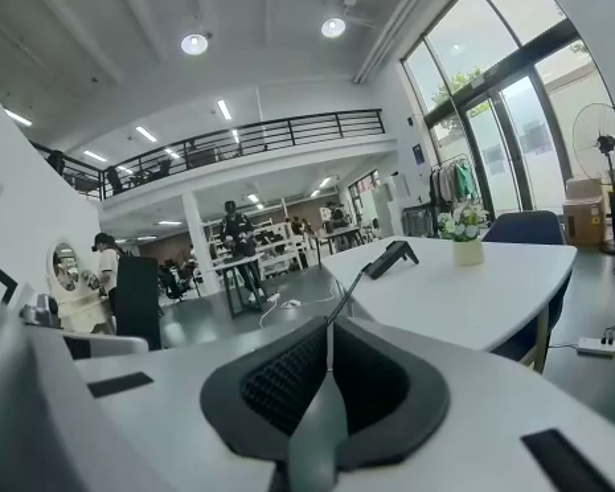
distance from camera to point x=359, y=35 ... 335 centimetres
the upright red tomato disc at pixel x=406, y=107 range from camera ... not in this picture
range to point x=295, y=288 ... 328 centimetres
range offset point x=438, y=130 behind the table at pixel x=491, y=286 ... 297 centimetres
